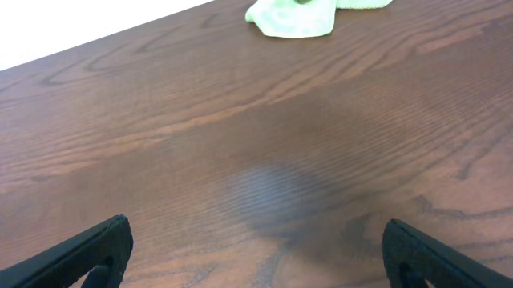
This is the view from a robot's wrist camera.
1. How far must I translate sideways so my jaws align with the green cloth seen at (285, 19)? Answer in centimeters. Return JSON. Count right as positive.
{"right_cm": 5.1}
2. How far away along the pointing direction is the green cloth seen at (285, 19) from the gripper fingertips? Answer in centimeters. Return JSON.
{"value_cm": 41.9}
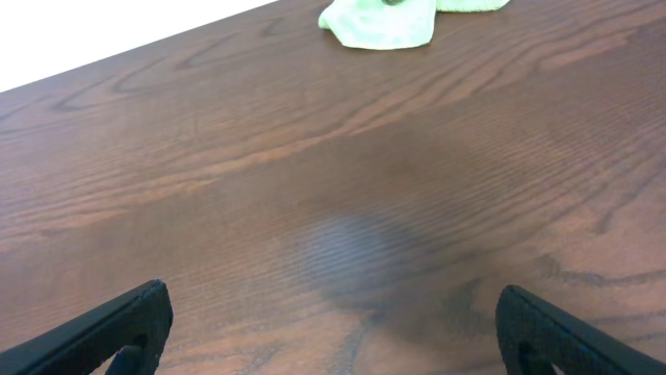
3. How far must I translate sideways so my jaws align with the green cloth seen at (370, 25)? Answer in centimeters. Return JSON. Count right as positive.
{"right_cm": 5.1}
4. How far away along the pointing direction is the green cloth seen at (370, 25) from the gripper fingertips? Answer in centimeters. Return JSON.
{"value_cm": 41.9}
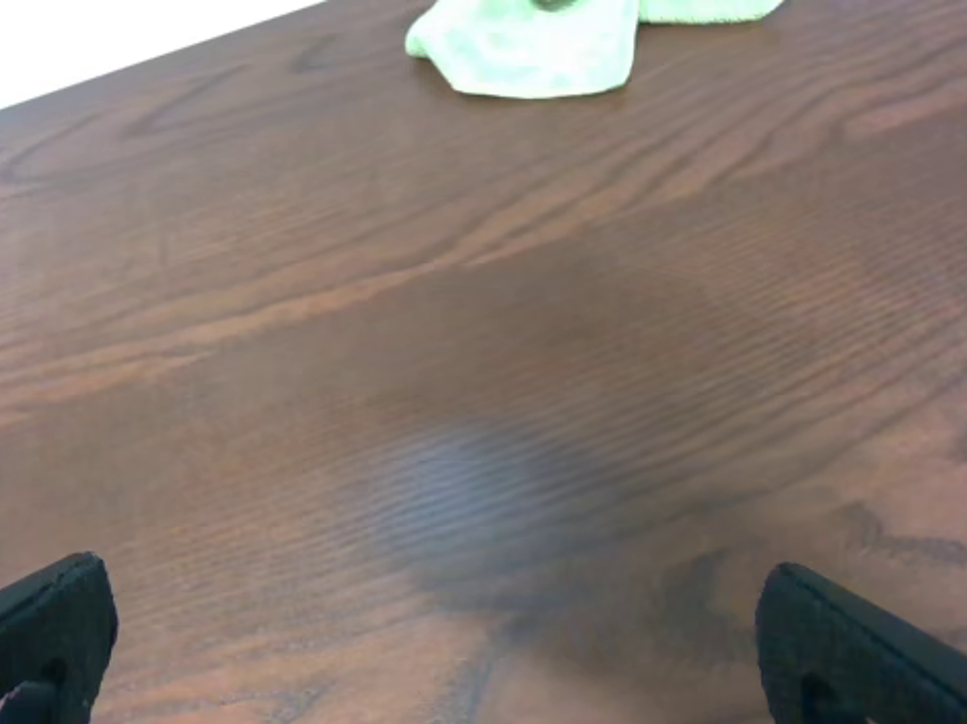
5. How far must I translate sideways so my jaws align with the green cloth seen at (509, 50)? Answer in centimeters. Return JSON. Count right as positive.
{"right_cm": 5.1}
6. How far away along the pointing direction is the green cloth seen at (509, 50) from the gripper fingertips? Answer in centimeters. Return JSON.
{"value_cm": 41.9}
